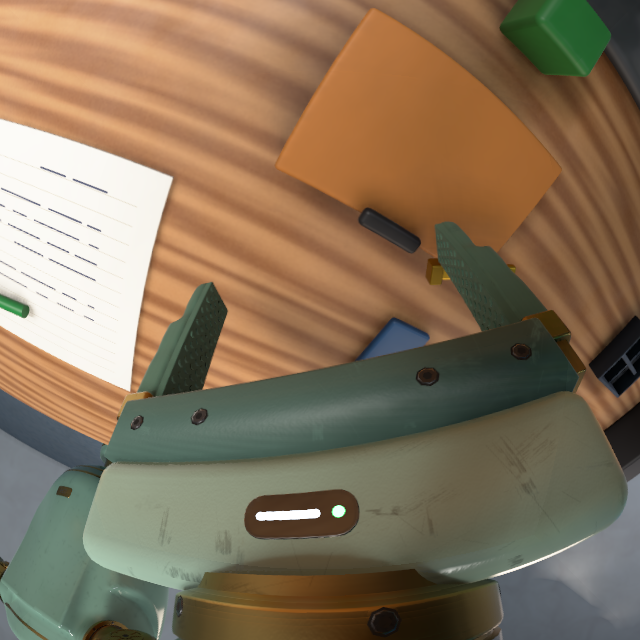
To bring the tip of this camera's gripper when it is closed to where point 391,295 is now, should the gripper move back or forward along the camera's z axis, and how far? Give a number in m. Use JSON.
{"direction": "forward", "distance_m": 0.079}

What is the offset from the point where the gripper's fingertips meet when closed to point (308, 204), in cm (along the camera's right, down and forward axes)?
(-0.9, -4.6, 3.6)

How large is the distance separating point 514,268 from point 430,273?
0.052m

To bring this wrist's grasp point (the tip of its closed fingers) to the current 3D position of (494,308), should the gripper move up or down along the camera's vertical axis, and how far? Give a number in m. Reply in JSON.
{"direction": "down", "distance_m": 0.021}

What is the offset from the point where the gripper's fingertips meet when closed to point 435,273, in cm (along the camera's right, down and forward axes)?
(5.7, 0.1, 0.3)

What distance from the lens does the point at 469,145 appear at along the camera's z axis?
0.126 m

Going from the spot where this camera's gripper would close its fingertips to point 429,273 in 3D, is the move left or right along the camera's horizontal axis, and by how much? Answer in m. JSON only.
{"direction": "right", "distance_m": 0.055}

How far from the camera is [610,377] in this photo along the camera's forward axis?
11.55 inches

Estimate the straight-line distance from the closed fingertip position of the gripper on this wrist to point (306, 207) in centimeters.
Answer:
5.9

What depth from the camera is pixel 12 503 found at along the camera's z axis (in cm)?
172.0

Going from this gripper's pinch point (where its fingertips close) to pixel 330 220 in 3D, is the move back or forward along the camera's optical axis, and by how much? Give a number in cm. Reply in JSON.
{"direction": "forward", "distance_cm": 4.3}

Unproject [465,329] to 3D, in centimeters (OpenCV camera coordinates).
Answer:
(12.4, 0.8, 25.2)

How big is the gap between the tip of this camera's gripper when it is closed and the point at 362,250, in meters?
0.066

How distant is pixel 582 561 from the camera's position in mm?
2093

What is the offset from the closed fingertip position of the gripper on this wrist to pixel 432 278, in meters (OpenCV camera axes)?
(0.056, 0.003, 0.005)

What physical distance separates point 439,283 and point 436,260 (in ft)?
0.040

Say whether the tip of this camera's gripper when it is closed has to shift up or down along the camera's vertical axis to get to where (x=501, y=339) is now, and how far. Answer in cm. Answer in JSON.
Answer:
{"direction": "down", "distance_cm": 2.9}

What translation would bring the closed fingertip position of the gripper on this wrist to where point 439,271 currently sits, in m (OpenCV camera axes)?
(0.059, 0.000, 0.002)

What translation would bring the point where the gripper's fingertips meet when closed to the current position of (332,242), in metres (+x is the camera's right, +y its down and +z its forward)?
(0.006, -0.026, 0.052)
